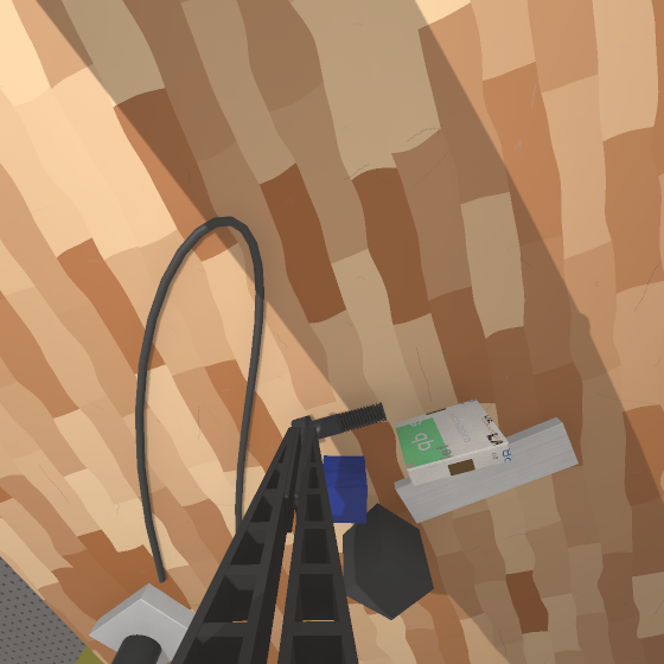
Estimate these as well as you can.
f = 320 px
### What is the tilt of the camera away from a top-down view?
19°

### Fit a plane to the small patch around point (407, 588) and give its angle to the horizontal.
0°

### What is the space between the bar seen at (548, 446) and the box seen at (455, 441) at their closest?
0.024m

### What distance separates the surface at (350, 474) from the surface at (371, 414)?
0.042m

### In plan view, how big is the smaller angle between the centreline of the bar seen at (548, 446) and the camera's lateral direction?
29°

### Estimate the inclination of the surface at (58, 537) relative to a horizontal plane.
0°

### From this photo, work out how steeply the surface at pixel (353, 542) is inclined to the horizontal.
90°

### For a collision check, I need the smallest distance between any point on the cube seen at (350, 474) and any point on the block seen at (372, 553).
0.017m

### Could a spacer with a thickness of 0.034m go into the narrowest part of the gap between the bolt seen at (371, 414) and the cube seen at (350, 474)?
nope

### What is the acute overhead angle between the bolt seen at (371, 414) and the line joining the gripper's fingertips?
18°

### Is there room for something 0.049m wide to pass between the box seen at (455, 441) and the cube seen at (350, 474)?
nope

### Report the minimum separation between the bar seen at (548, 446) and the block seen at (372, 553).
0.007m

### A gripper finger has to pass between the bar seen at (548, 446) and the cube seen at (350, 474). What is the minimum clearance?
0.021m

